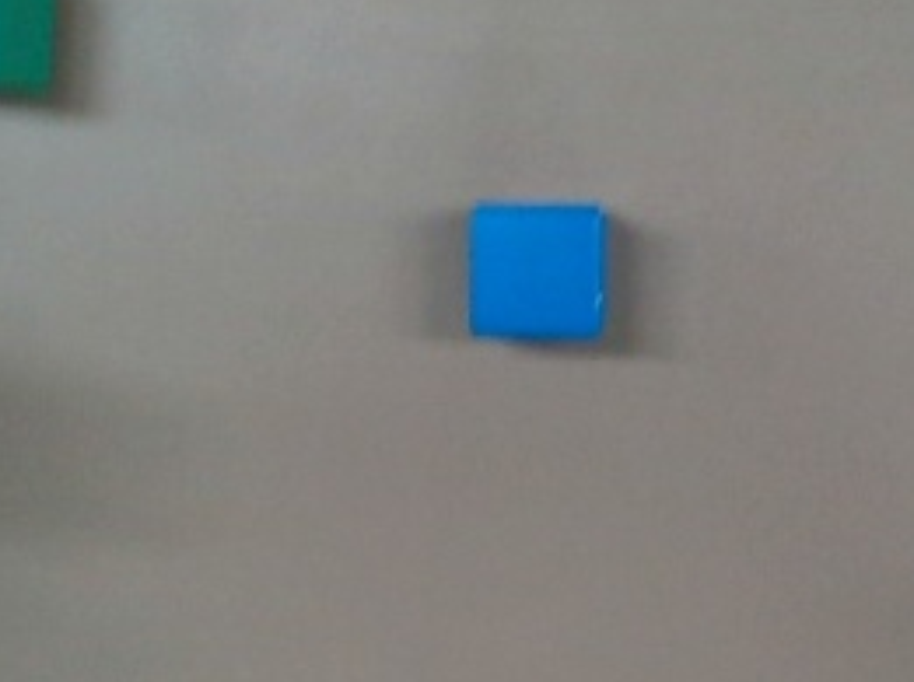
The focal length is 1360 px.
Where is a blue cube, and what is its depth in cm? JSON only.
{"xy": [537, 271], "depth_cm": 51.4}
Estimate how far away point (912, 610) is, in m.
0.57
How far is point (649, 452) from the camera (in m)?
0.57
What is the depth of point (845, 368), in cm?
55.9
